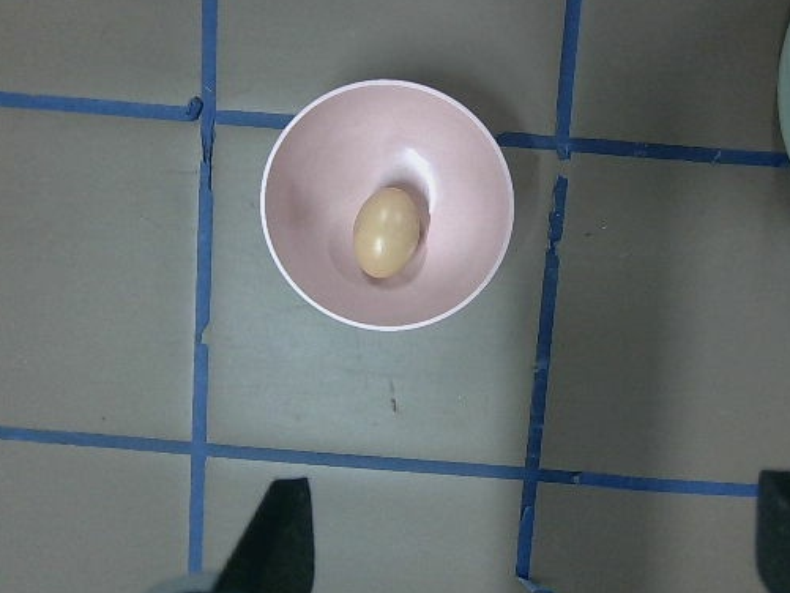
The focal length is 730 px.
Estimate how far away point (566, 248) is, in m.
0.501
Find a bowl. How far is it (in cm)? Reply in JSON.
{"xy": [371, 136], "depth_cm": 48.3}
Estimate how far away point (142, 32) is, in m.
0.481
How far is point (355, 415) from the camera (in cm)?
52.0
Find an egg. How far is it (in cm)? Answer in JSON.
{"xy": [385, 229], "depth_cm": 46.3}
